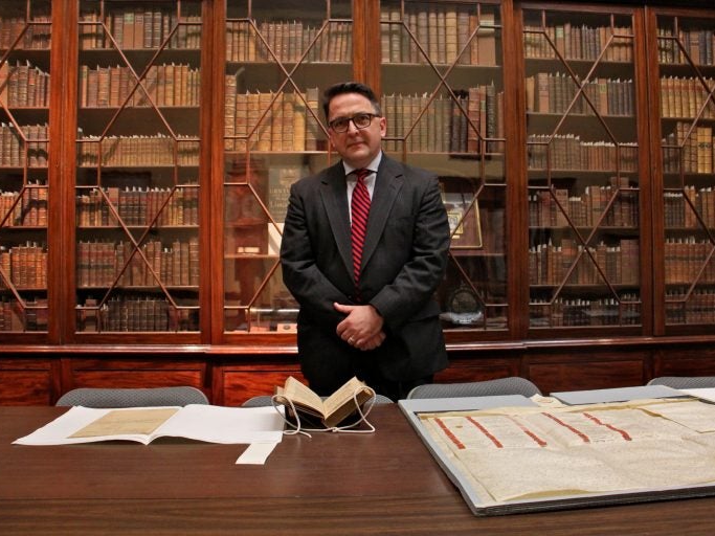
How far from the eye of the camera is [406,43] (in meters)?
3.01

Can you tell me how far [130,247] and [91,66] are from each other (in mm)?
959

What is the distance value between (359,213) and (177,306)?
1.35 metres

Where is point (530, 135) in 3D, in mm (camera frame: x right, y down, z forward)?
(934, -716, 3065)

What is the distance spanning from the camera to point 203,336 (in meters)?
2.91

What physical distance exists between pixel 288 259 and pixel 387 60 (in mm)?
1480

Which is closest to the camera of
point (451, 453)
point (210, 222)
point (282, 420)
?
point (451, 453)

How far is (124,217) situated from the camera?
2.99 meters

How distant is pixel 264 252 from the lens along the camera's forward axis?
9.74 ft

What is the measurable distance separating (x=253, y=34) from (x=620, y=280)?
2360mm

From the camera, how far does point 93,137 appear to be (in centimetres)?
299

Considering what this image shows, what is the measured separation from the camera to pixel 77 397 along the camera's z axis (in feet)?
5.50

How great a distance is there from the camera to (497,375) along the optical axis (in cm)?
293

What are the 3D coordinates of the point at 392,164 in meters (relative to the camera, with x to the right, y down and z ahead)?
(0.13, -0.39, 2.13)

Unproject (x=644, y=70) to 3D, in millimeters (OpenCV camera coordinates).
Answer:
(1583, -1089, 3115)

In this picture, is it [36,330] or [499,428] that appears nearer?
[499,428]

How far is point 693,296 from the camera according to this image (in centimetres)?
315

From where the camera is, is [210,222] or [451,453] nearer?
[451,453]

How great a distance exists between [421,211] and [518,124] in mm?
1295

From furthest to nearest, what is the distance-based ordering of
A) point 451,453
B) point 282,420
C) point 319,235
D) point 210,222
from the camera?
point 210,222 > point 319,235 > point 282,420 > point 451,453

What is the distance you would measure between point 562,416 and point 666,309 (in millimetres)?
2223

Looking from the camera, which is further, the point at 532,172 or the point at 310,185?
the point at 532,172

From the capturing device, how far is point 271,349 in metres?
2.83
